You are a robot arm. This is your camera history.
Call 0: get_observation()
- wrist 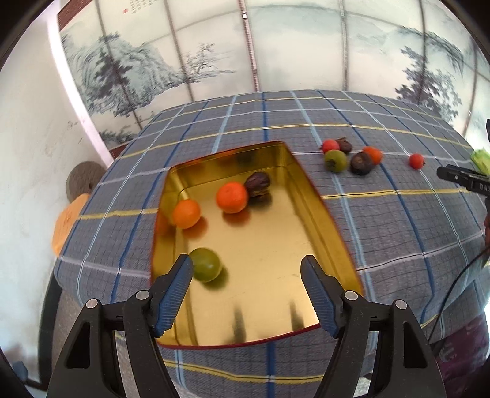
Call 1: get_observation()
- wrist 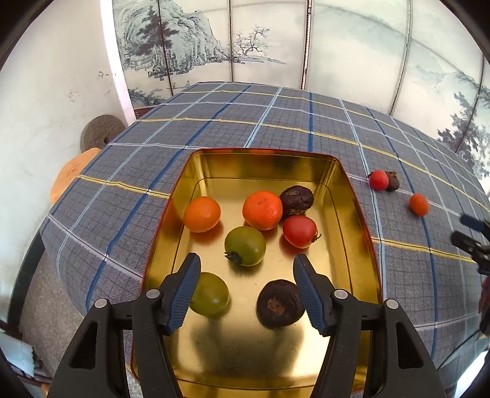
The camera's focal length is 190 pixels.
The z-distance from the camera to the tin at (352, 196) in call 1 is 166 millimetres.
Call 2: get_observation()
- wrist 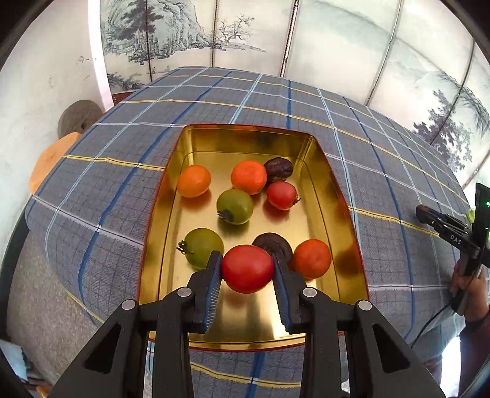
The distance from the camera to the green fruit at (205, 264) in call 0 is 172 millimetres.
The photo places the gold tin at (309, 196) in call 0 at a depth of 211 millimetres.
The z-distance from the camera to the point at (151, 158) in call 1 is 285 millimetres.
